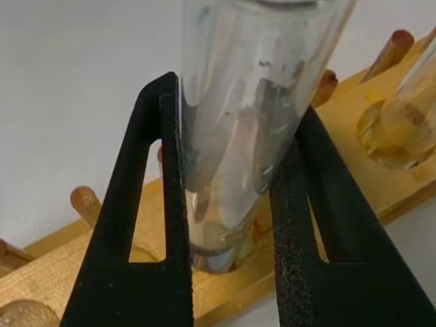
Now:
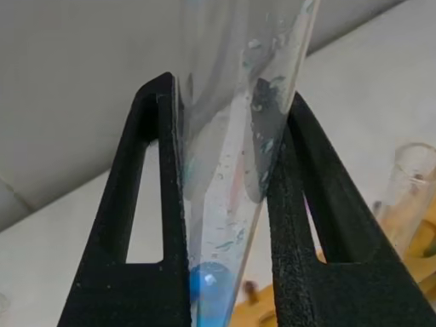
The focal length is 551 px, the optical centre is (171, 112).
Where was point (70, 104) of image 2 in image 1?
out of view
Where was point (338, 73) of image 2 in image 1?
out of view
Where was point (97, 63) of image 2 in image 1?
out of view
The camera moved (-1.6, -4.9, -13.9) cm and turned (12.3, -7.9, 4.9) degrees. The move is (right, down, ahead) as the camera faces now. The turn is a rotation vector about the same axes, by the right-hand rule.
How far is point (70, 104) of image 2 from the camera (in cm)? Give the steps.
In image 1: out of view, so can't triangulate
Estimated depth: about 40.3 cm
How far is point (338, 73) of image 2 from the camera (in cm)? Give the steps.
In image 1: out of view, so can't triangulate
Estimated depth: about 46.6 cm
